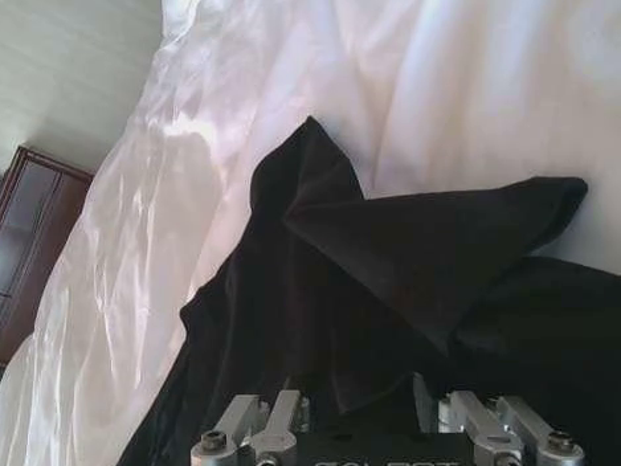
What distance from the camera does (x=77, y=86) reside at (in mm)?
3141

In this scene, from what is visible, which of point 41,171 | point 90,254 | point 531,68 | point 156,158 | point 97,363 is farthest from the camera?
point 41,171

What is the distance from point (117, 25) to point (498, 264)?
3.445m

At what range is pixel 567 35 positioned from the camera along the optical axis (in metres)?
0.199

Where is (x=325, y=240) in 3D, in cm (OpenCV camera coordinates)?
(0.7, 0.4, 24.8)

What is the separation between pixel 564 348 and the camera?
15.1 cm

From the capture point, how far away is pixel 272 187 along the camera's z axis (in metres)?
0.357

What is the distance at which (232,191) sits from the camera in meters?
0.425

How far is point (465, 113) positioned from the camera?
235mm

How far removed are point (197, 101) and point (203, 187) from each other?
7.26 inches

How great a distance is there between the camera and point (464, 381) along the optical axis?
0.184 meters

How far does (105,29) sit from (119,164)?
2331mm

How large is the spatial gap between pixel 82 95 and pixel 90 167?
0.412m

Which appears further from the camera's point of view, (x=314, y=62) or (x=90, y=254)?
(x=90, y=254)

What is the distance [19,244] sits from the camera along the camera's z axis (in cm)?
272.4

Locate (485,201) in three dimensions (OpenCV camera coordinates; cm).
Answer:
(6.5, -1.2, 19.0)

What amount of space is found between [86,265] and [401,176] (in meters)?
0.903

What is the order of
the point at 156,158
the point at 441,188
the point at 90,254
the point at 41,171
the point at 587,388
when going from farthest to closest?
the point at 41,171, the point at 90,254, the point at 156,158, the point at 441,188, the point at 587,388

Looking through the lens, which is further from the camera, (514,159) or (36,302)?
(36,302)

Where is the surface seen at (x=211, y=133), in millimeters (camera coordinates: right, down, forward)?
(-106, -107, 574)

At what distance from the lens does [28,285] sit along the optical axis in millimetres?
2767

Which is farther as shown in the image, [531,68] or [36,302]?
[36,302]

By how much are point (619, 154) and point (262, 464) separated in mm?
148
